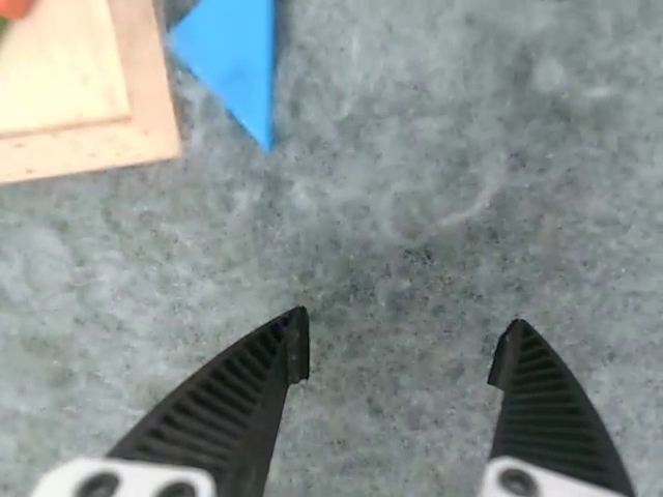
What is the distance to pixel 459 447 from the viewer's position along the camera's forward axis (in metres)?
0.141

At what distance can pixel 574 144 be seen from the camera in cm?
12.7

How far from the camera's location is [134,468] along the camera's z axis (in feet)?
0.240

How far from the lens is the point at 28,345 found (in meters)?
0.125

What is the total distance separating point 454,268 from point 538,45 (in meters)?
0.062

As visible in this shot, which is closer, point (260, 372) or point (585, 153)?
point (260, 372)

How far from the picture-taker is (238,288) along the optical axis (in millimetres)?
127

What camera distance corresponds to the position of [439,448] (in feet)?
0.460

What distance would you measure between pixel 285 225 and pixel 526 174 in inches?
2.62

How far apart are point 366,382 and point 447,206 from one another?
0.055 metres

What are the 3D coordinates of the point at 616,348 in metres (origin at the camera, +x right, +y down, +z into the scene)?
(0.086, 0.031, 0.140)

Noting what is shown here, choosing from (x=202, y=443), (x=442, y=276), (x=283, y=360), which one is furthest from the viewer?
(x=442, y=276)

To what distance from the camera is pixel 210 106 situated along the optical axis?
118 mm

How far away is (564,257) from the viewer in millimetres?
133

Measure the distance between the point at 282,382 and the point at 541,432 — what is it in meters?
0.055

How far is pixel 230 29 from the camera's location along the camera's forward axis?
0.109 metres

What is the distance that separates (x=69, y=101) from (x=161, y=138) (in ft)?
0.073

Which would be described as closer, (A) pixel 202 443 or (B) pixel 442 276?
(A) pixel 202 443

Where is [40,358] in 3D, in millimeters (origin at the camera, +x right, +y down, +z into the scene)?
(-76, 31, 126)

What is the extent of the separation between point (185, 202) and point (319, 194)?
0.035 m

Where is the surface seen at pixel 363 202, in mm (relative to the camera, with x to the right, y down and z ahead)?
(10, -11, 125)

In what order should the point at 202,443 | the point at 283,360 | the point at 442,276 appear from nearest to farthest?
the point at 202,443 → the point at 283,360 → the point at 442,276
